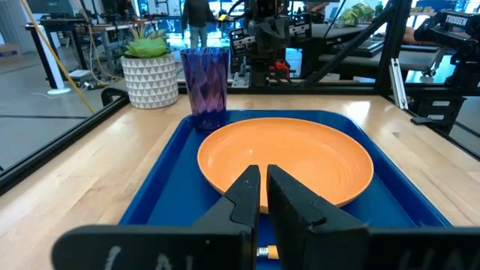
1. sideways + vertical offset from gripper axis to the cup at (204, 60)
left by 0.078 m, up by 0.038 m
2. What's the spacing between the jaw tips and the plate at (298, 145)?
0.349 m
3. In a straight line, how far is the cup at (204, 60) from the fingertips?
0.366 m
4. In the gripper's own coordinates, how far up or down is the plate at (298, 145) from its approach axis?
down by 0.109 m
